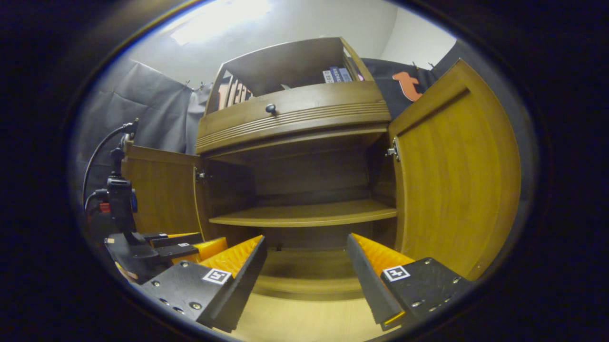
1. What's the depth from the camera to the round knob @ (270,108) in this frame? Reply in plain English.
I'd estimate 33.1 centimeters.
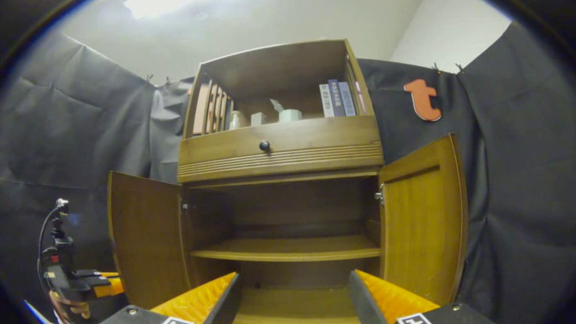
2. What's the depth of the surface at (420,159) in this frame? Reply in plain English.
I'd estimate 24.5 centimeters.
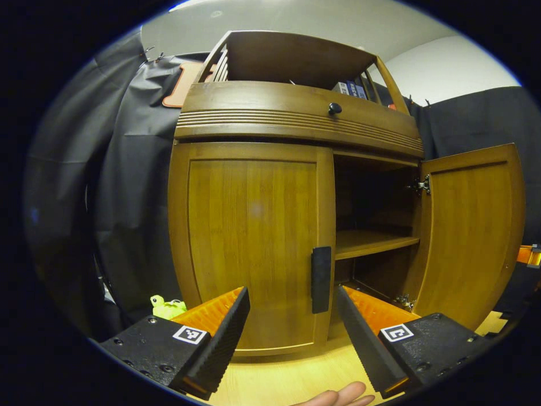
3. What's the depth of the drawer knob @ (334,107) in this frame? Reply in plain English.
I'd estimate 27.5 centimeters.
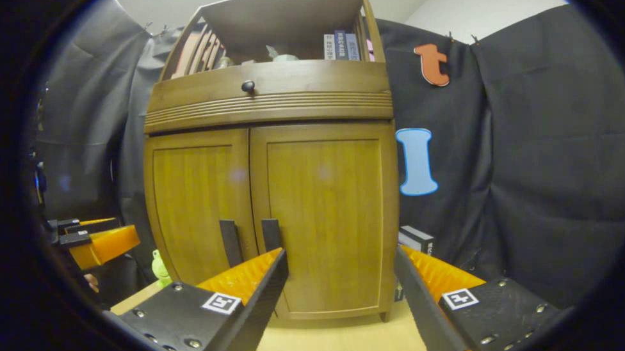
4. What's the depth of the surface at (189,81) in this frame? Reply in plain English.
I'd estimate 36.0 centimeters.
